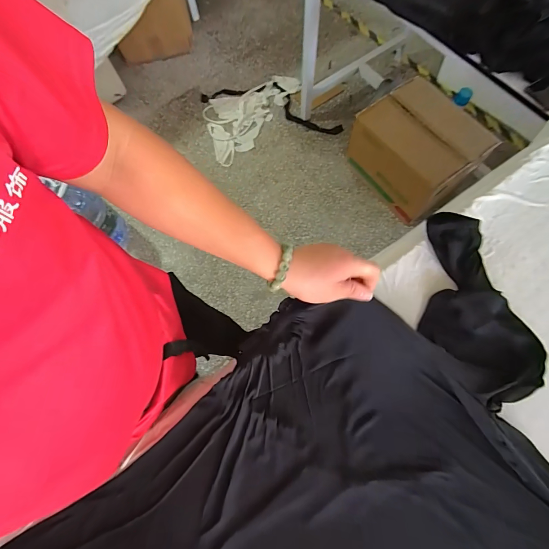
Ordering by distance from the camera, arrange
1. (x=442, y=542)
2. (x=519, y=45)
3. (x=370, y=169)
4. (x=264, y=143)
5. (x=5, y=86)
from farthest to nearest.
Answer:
1. (x=264, y=143)
2. (x=370, y=169)
3. (x=519, y=45)
4. (x=442, y=542)
5. (x=5, y=86)

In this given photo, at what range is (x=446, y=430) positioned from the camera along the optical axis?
42.7 centimetres

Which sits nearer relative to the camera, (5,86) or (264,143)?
(5,86)

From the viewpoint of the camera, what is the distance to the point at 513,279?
0.491 m

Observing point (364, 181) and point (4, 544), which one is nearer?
point (4, 544)

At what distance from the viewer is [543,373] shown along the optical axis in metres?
0.436

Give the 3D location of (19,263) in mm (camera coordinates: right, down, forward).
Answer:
(-160, -7, 197)

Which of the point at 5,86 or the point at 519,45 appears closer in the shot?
the point at 5,86

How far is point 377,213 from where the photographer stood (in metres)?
1.504

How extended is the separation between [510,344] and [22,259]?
567 millimetres

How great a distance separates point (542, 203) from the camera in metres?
0.528

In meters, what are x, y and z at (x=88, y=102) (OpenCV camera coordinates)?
(-0.156, -0.144, 0.262)

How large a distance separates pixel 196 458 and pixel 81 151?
40.6 centimetres

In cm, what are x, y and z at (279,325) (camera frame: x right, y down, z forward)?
(0.8, 7.7, 47.1)

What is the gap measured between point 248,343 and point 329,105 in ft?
5.417

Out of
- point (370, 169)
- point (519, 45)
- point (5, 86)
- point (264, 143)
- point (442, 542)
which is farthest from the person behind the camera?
point (264, 143)

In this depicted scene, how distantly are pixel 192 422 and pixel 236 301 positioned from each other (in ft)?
3.195

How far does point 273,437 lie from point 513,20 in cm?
102.7

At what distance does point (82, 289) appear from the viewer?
254 mm

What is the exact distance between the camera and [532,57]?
72.9 cm

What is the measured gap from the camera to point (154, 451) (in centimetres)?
44.3

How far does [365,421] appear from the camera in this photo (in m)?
0.435

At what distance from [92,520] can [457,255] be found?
0.638 metres
